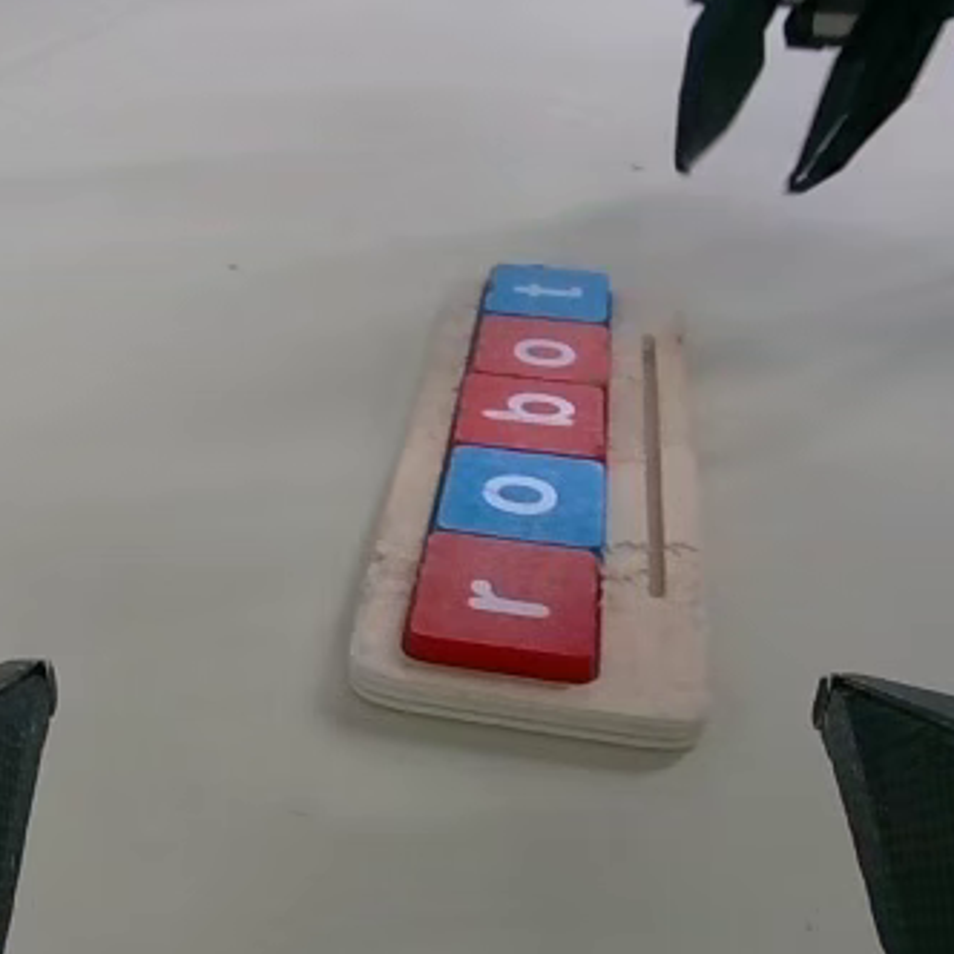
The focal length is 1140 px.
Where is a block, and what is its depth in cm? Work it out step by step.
Position in the image: (495, 604)
Edge pixels: (414, 595), (599, 620)
Size in pixels = √((599 − 414)² + (620 − 595)²) = 187 px
True size ≈ 3.2 cm
Distance = focal length × true size ÷ size in pixels = 1140 × 3.2 ÷ 187 = 19.5 cm
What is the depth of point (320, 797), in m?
0.181
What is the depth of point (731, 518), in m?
0.246
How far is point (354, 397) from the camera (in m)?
0.280
